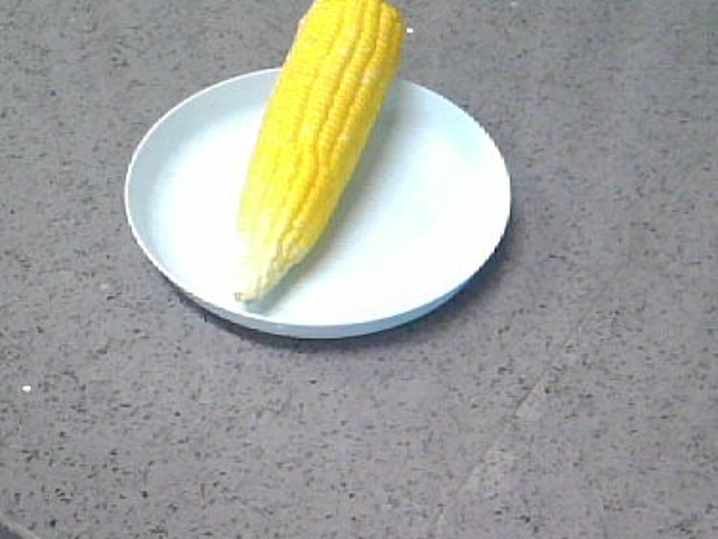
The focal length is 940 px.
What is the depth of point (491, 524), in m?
0.370
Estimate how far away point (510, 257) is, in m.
0.460
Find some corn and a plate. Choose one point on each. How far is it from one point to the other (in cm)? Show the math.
Corn: pixel (342, 62), depth ≈ 44.8 cm
Plate: pixel (422, 211), depth ≈ 47.1 cm
Gap in the image plane ≈ 7.6 cm
Depth gap = 47.1 - 44.8 = 2.3 cm
Straight-line distance = √(gap in the image plane² + depth gap²) = √(7.6² + 2.3²) = 7.9 cm
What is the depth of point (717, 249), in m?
0.470
